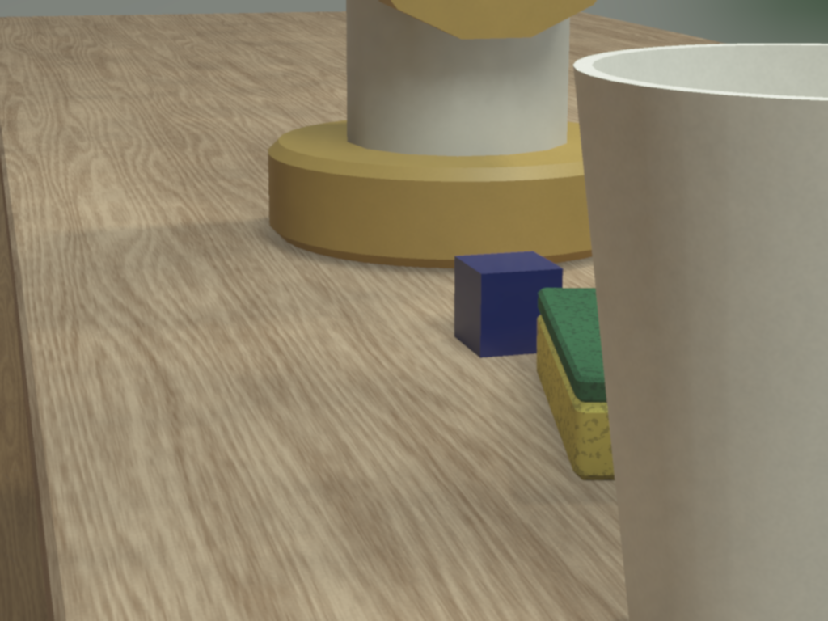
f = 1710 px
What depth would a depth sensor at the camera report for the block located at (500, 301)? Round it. 0.48 m
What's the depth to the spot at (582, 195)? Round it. 0.59 m
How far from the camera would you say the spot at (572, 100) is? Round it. 1.05 m
